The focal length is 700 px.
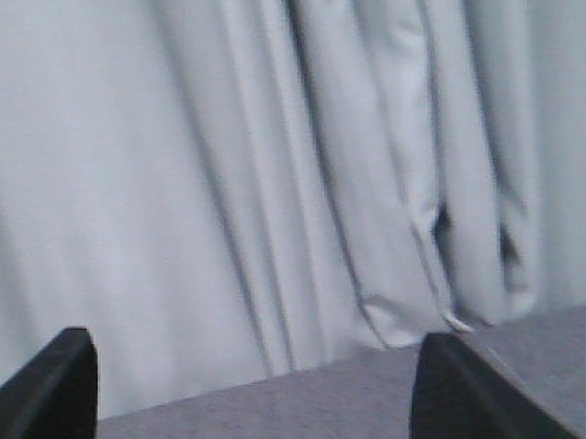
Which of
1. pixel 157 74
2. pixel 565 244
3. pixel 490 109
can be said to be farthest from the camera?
pixel 565 244

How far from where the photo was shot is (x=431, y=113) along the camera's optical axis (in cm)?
61.0

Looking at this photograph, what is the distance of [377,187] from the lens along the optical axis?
2.043ft

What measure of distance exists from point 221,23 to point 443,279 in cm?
31.7

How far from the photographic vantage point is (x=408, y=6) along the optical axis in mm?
579

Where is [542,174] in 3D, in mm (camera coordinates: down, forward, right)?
(-43, 682, 238)

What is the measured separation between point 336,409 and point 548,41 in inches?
15.34

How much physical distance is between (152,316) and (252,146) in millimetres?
182

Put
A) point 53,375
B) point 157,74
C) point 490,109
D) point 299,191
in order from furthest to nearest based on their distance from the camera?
point 490,109, point 299,191, point 157,74, point 53,375

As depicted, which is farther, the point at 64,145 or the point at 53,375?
the point at 64,145

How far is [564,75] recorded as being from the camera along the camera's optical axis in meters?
0.684

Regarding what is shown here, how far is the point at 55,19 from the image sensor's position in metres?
0.537

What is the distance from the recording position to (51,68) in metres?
0.557

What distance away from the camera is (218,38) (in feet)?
1.878

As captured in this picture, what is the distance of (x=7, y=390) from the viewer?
0.089m

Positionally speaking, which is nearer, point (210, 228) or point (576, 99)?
point (210, 228)

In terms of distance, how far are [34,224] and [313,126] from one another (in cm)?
26.2

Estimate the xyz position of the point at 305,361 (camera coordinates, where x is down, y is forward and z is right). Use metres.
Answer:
(0.137, 0.688, 0.011)

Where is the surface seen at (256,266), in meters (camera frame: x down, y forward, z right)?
(0.044, 0.653, -0.034)

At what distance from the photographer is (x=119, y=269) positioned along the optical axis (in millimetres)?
622

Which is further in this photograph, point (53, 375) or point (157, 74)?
point (157, 74)

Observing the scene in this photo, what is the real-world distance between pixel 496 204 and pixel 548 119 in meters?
0.105

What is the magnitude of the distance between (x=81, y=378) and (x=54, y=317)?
57.2 cm
